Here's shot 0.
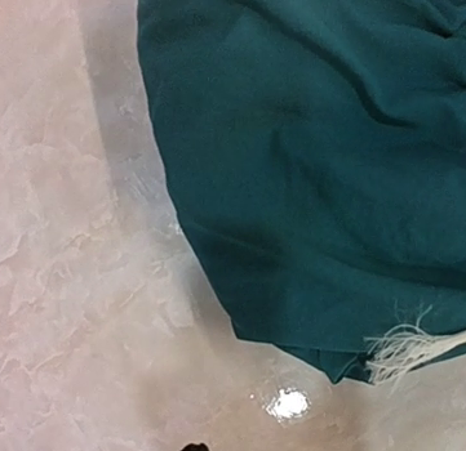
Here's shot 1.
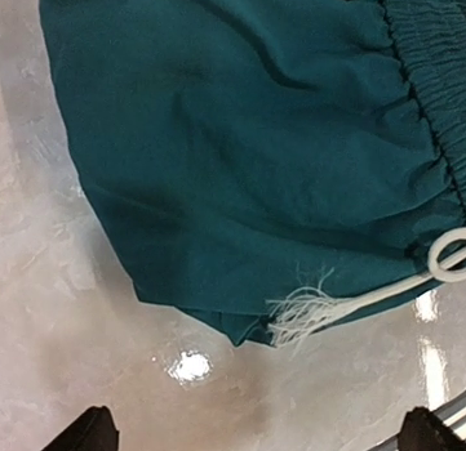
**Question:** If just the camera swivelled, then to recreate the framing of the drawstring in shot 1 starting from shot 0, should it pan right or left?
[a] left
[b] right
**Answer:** b

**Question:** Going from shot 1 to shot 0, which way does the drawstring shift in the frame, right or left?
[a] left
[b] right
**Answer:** b

